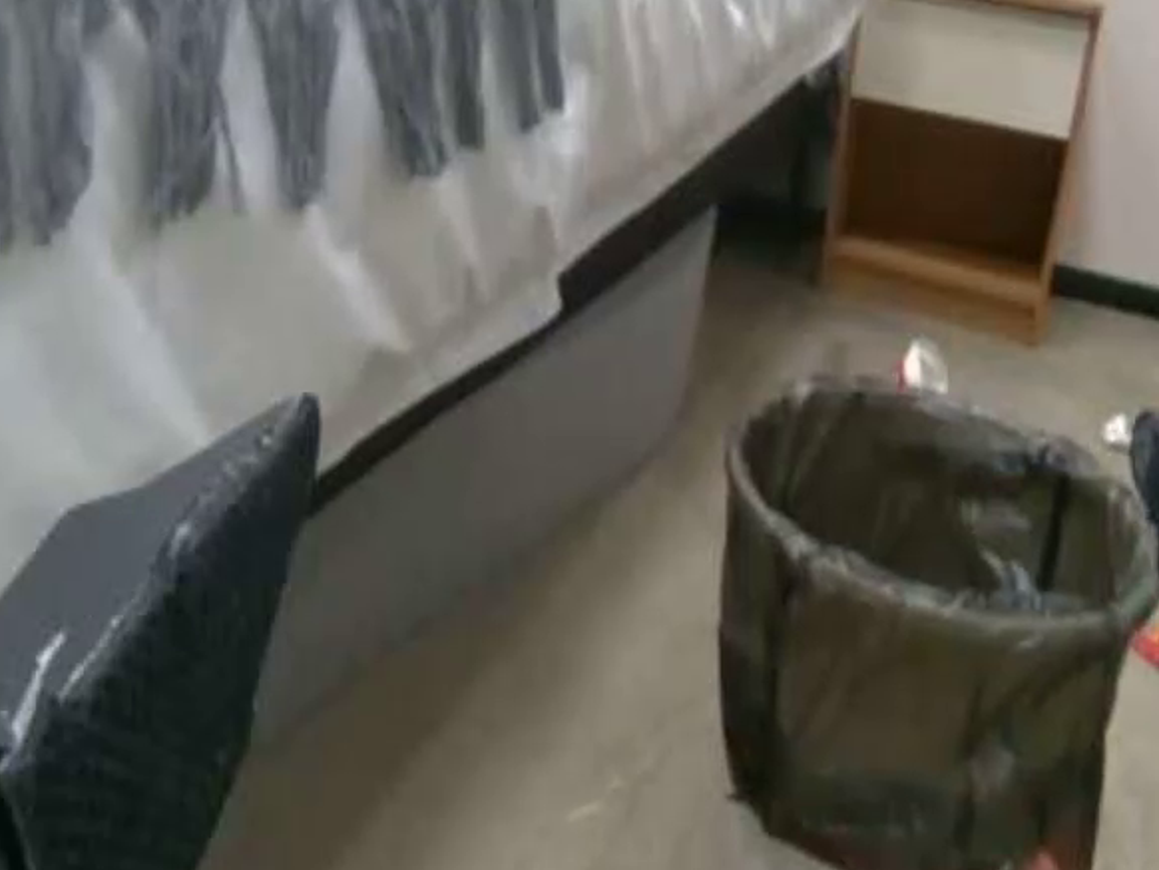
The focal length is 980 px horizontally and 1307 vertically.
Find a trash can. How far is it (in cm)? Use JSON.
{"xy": [905, 500], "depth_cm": 68.7}
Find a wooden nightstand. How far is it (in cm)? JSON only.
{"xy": [964, 92], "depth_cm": 157.3}
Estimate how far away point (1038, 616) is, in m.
0.463
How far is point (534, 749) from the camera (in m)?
0.763
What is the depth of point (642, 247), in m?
1.103
